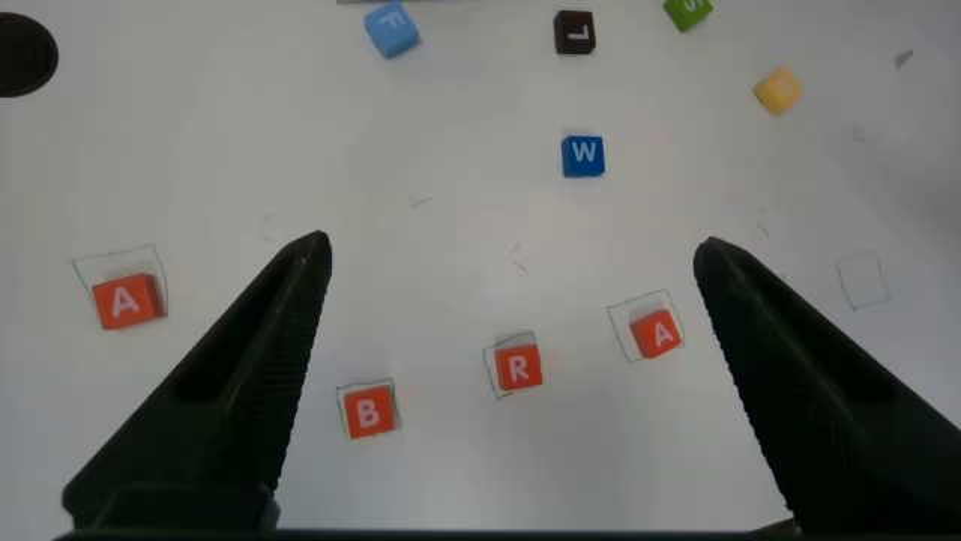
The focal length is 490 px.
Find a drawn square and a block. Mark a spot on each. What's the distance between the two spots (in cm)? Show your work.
Drawn square: at (859, 268), depth ≈ 44.3 cm
Block: at (128, 295), depth ≈ 30.4 cm
Offset in the image plane ≈ 57.6 cm
Depth offset = 44.3 - 30.4 = 13.9 cm
Total distance = √(offset in the image plane² + depth offset²) = √(57.6² + 13.9²) = 59.3 cm
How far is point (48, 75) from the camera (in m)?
0.321
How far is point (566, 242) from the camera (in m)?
0.385
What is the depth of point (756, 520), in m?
0.394
